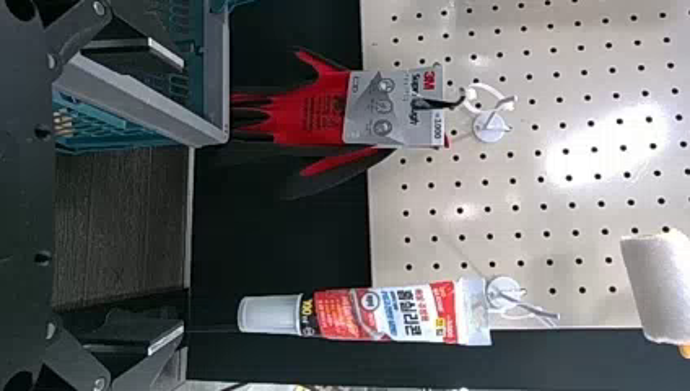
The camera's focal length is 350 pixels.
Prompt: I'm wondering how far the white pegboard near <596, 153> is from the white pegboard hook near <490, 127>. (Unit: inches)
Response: 4.5

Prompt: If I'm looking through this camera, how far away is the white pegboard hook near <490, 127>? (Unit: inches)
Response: 15.2

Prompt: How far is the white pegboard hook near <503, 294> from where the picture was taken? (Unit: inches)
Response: 14.0

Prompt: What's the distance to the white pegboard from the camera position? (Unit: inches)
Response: 14.7

